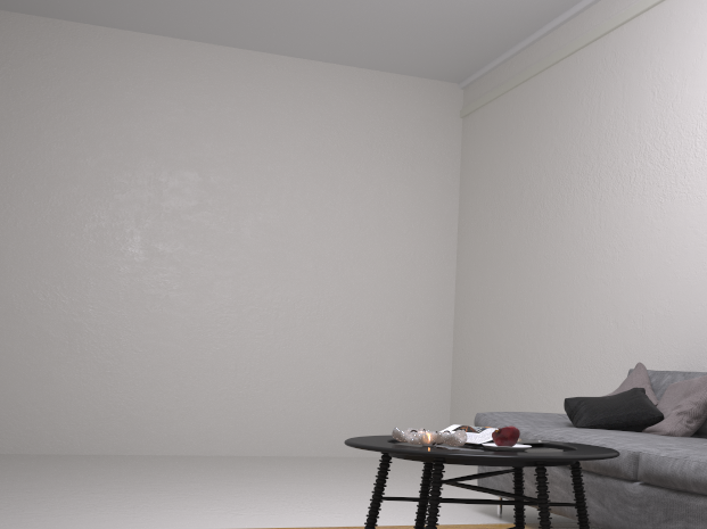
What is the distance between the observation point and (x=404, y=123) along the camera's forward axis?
28.2ft

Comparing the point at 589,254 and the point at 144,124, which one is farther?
the point at 144,124

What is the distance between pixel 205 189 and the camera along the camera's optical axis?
8063 millimetres

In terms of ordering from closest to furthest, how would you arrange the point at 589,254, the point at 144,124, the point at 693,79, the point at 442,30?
the point at 693,79 → the point at 589,254 → the point at 442,30 → the point at 144,124

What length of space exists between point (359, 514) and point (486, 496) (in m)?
1.16

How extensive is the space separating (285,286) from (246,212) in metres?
0.66

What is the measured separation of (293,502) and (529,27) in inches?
154

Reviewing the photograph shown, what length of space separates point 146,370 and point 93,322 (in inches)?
20.4

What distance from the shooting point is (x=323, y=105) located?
27.5ft

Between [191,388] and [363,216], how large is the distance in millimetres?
1961

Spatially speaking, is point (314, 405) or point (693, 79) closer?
point (693, 79)

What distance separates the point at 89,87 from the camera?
7.90 meters

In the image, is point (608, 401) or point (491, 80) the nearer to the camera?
point (608, 401)

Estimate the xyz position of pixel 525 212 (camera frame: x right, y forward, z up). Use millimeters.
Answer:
(1263, 7366, 387)

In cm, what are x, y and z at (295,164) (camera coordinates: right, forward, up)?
(-46, 828, 80)

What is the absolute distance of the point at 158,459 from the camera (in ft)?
24.5

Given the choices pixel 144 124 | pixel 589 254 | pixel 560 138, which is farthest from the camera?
pixel 144 124

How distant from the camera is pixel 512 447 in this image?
325 cm

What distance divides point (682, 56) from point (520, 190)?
2094mm

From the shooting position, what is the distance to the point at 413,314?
27.8 feet

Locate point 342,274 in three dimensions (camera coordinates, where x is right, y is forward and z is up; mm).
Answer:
(-89, 8311, -86)

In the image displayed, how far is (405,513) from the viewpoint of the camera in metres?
4.92

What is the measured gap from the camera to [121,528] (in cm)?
425
